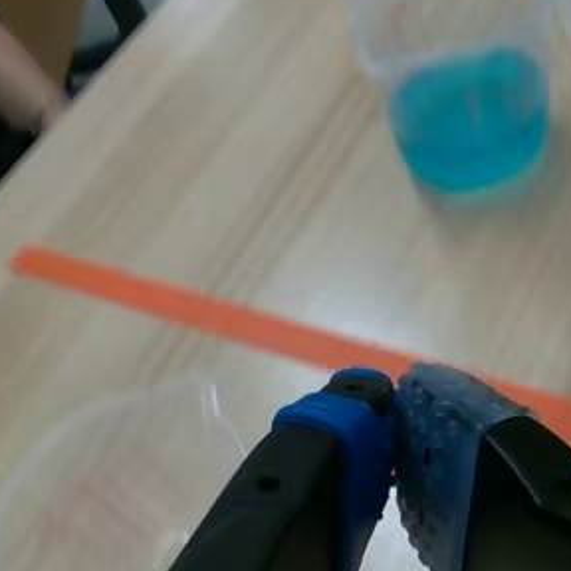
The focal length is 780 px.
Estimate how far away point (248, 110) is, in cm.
48.6
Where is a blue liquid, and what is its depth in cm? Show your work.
Location: (470, 115)
Edges: (397, 140), (548, 104)
Size in pixels = sqrt((548 - 397)^2 + (140 - 104)^2) = 155 px
Real size: about 7.2 cm
Depth = focal length * real size / size in pixels = 780 * 7.2 / 155 = 36.2 cm
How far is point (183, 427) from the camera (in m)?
0.36
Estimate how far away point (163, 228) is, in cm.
44.4
